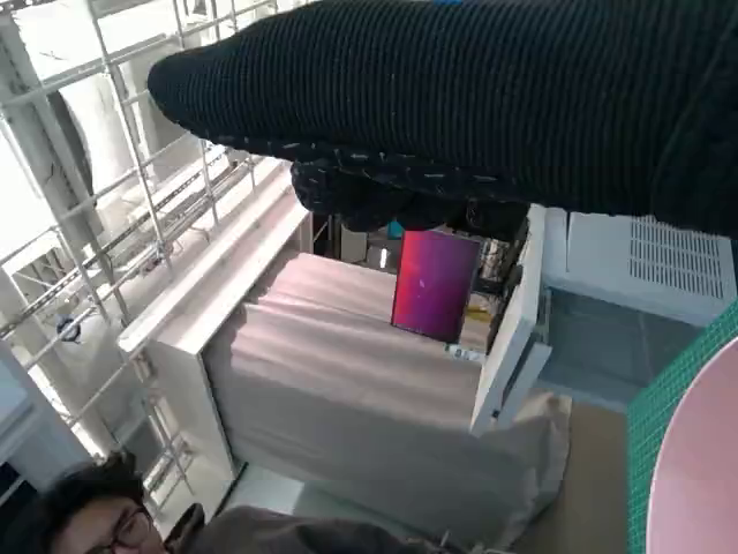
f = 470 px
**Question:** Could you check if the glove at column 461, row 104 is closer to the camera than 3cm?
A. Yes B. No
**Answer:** B. No

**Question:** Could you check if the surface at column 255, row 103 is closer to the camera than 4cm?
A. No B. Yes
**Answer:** A. No

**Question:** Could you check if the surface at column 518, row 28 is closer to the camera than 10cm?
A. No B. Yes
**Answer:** B. Yes

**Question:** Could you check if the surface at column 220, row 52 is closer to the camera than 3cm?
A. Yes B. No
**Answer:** B. No

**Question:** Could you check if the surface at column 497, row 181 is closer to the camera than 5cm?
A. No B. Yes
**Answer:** A. No

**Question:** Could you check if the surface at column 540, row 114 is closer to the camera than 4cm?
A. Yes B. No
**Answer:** B. No

